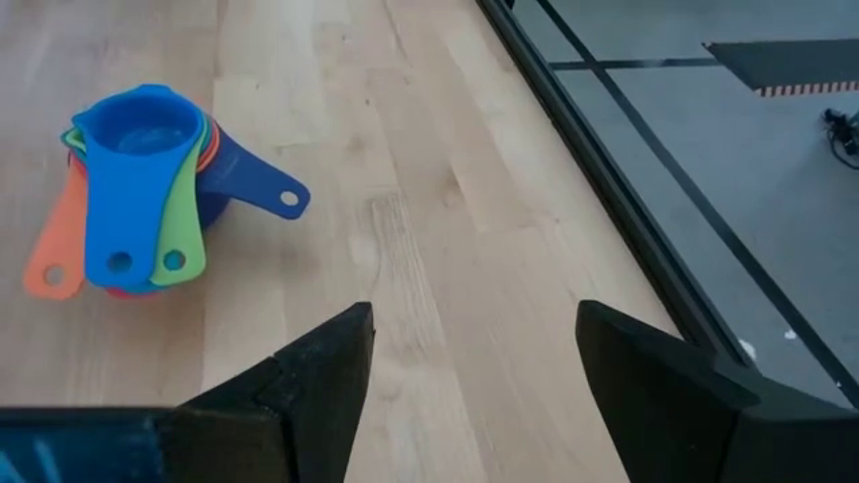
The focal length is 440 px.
How far to the side of the end effector does the orange handle at [58, 252] lie? (Unit: millimetres) -> 197 millimeters left
How much does the wrist need to advance for the fingertips to be even with the orange handle at [58, 252]? (Unit: millimetres) -> about 104 millimeters
